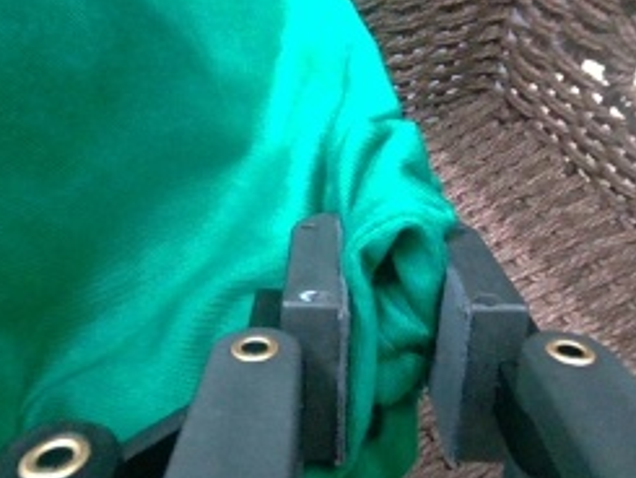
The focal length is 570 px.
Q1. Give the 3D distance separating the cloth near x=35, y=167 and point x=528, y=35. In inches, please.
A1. The segment joining the cloth near x=35, y=167 and point x=528, y=35 has a length of 11 in.

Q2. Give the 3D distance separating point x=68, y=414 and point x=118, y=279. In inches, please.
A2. The segment joining point x=68, y=414 and point x=118, y=279 has a length of 1 in.

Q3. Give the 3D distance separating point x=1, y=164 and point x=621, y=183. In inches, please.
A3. The segment joining point x=1, y=164 and point x=621, y=183 has a length of 11 in.

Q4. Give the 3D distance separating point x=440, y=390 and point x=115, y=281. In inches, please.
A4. The segment joining point x=440, y=390 and point x=115, y=281 has a length of 3 in.

